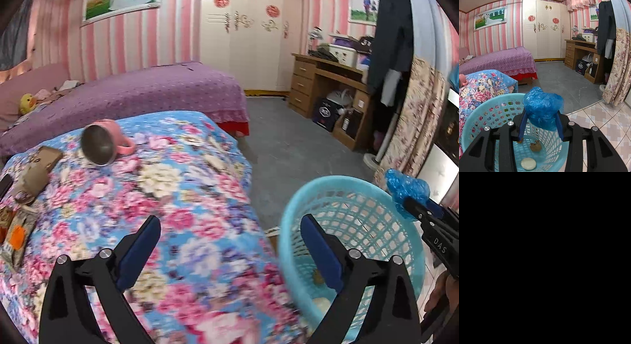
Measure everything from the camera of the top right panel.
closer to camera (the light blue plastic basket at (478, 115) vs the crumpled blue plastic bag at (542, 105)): crumpled blue plastic bag
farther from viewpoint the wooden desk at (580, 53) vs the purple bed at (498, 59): wooden desk
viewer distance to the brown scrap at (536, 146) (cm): 26
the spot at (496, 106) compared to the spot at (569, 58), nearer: spot at (496, 106)
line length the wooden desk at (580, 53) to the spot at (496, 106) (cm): 199
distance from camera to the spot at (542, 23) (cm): 190
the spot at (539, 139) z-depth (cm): 30
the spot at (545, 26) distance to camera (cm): 198
